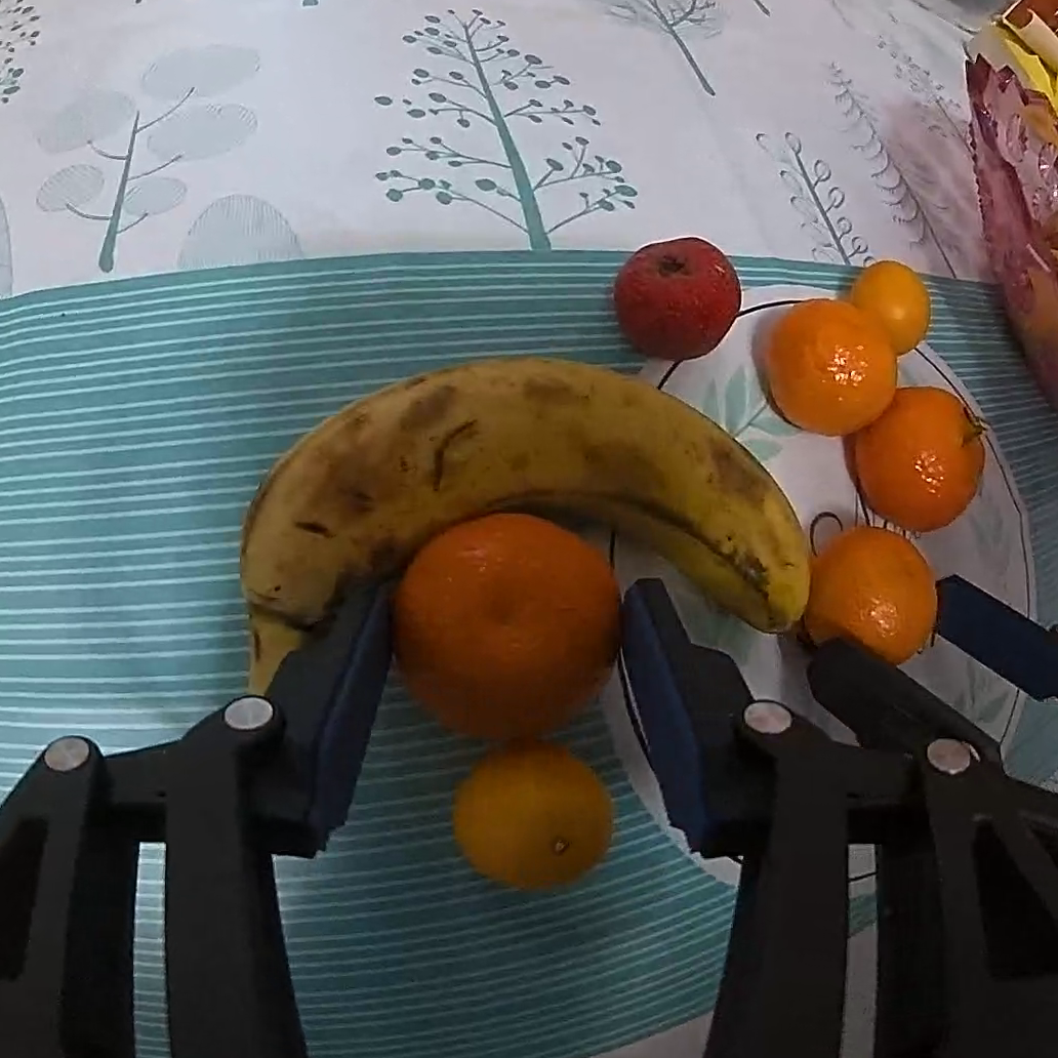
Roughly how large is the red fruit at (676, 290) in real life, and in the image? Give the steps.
True span ≈ 3.1 cm
Endpoints: (667, 241), (689, 358)
Span in the image = √((689 − 667)² + (358 − 241)²) = 119 px
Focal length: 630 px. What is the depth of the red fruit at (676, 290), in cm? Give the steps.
Distance from the camera = focal length × true span / span in the image = 630 × 3.1 / 119 = 16.4 cm
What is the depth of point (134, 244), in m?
0.153
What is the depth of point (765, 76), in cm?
24.7
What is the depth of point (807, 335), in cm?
15.6
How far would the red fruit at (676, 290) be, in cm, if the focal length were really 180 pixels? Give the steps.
Distance from the camera = focal length × true span / span in the image = 180 × 3.1 / 119 = 4.7 cm
